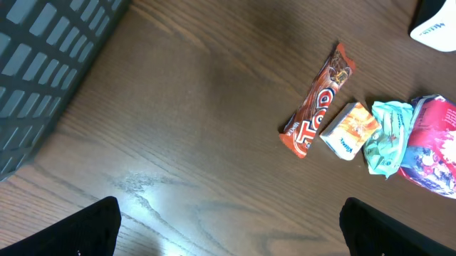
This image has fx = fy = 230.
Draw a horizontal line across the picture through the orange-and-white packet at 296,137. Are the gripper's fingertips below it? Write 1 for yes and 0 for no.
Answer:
1.
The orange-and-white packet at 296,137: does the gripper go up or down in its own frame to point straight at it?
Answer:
Down.
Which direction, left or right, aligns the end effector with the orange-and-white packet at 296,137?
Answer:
Right.
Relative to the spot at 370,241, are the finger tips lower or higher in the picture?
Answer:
Higher.
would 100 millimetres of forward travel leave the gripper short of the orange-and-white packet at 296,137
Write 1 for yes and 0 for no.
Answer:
1
